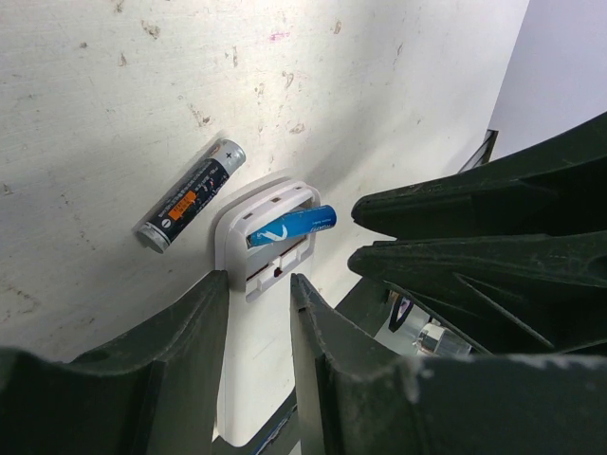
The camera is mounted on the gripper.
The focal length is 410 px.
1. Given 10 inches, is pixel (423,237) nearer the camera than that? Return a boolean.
true
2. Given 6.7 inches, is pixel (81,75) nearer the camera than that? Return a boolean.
true
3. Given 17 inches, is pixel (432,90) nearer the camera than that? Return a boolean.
true
